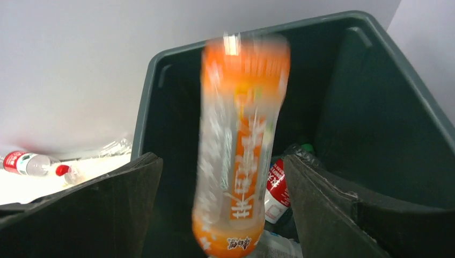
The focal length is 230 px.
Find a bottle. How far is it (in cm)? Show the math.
Location: (24, 163)
Edge pixels: (32, 175), (36, 154)
Apparent size = √((36 - 32)² + (175 - 154)²) = 21 px
Real size ≈ 5.9 cm
Distance = focal length × real size / apparent size = 230 × 5.9 / 21 = 64.6 cm
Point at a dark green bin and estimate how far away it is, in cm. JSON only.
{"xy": [360, 105], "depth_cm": 29.0}
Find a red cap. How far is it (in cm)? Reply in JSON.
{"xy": [62, 169], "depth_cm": 60.9}
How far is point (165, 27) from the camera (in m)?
0.344
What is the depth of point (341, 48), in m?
0.293
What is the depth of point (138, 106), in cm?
51.2
